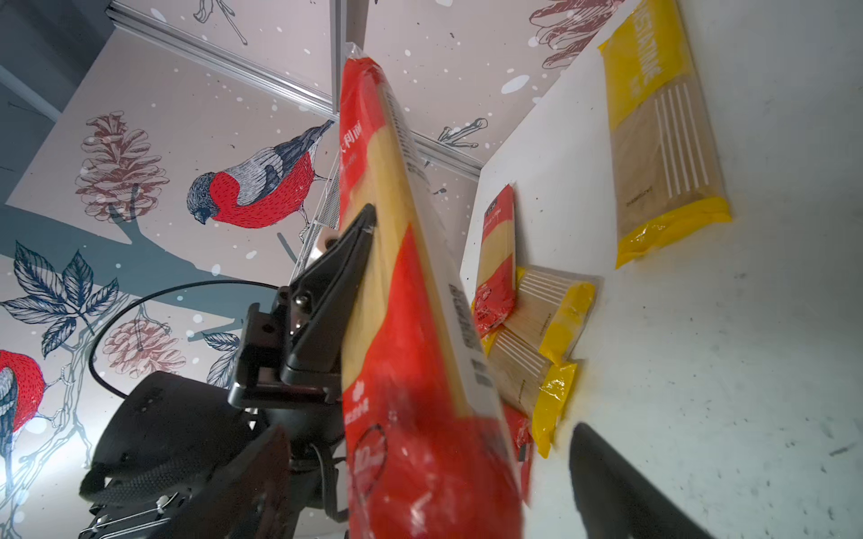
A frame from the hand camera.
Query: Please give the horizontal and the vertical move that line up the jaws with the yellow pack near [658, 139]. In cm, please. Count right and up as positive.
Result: 20.6, 6.0
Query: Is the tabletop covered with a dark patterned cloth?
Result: No, it's bare and pale.
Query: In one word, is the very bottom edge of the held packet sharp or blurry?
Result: Blurry
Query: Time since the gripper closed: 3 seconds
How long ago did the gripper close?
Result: 3 seconds ago
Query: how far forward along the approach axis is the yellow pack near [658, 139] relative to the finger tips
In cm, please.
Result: 22.3
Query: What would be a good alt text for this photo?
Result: A black robot gripper holds up a shiny packet above a pale table with more packets, in front of a wall decorated with birds and pinecones.
